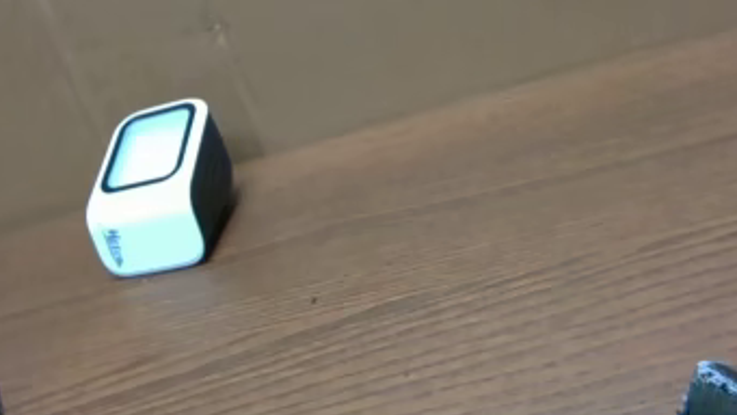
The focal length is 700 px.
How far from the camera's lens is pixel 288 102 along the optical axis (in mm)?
648

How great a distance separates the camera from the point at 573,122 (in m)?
0.533

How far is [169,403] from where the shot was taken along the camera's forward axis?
1.331 feet

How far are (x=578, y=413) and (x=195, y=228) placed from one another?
0.303 m

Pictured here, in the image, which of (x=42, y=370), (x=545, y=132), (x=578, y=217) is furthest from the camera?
(x=545, y=132)

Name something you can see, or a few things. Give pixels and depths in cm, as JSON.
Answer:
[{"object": "scanner", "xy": [156, 191], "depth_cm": 51.4}]

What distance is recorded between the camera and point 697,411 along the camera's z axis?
0.096 metres

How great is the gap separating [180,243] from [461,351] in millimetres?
244

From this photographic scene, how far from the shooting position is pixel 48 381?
1.507 ft

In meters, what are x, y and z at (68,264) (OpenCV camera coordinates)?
(-0.258, 0.049, 0.597)

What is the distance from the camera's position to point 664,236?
0.394 metres

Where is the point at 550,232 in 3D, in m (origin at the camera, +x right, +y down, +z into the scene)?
(0.109, 0.014, 0.430)

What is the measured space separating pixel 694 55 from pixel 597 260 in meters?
0.264

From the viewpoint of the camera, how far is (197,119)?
554 mm

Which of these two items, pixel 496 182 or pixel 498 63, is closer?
pixel 496 182

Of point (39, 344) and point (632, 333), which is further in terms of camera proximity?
point (39, 344)

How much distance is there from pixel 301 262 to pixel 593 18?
1.082 ft

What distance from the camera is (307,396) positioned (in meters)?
0.377
